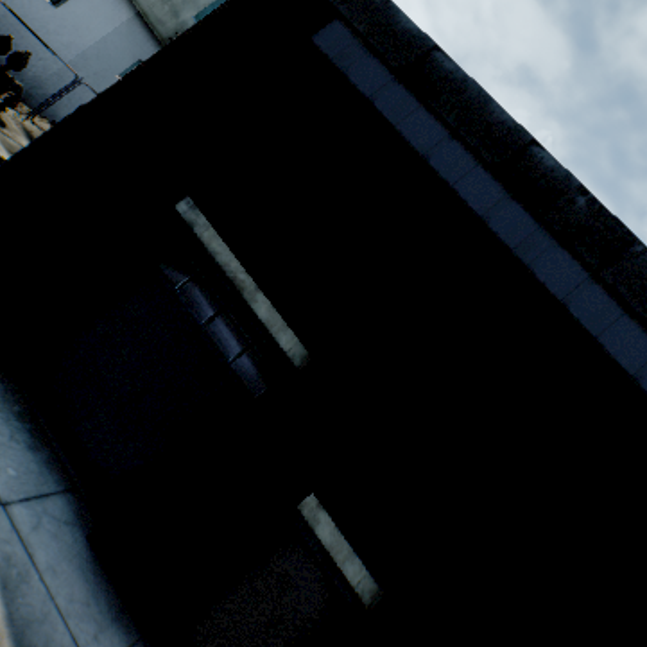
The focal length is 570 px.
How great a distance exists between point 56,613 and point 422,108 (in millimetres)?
6129

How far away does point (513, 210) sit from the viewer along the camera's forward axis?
17.9 ft

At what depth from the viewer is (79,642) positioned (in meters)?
6.10

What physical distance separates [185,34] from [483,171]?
513 cm

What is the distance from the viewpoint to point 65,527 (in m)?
7.00

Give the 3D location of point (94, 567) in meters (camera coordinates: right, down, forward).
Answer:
(-2.48, 2.61, 6.99)

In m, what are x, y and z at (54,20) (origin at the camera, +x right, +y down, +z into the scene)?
(-8.19, -9.44, 17.27)

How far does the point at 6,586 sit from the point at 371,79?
601 centimetres

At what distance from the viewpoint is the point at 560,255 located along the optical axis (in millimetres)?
5311

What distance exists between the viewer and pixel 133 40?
1955 centimetres

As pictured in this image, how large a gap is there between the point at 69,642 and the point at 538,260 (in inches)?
224

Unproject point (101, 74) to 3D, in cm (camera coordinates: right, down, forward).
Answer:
(-777, -897, 2000)

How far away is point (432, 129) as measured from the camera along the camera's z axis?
18.7ft

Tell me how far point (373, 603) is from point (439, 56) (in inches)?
261

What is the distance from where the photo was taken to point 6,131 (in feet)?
50.2

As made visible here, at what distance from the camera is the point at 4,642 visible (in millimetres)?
5393

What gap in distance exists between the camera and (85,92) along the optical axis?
66.5 ft

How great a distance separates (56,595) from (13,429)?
6.88 ft
